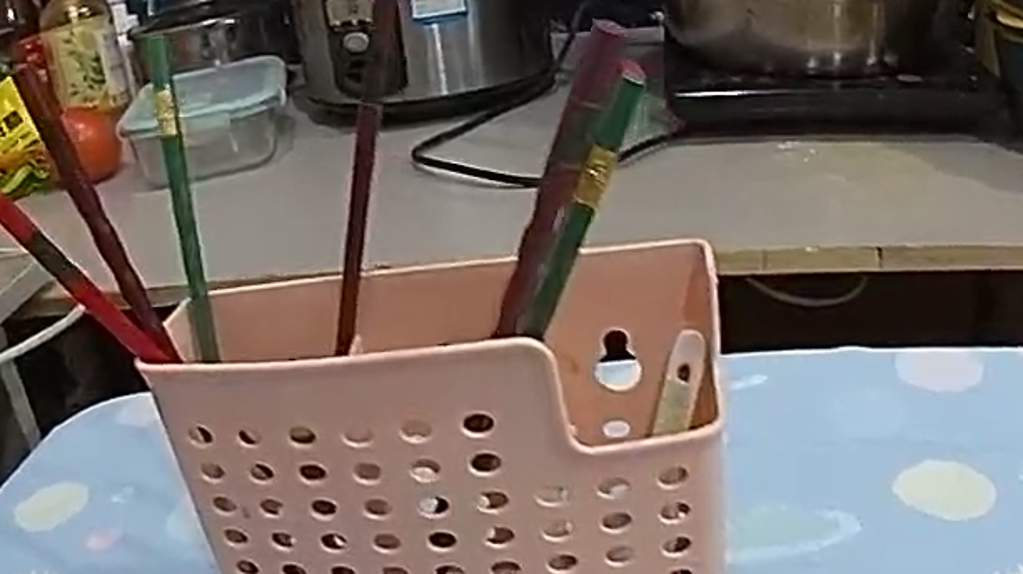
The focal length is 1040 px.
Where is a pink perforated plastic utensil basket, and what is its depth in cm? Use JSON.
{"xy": [433, 521], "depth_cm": 33.2}
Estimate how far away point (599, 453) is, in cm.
31.5
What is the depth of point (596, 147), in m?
0.274
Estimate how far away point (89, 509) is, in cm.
52.4
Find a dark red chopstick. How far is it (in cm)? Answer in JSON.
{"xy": [5, 211], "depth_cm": 28.1}
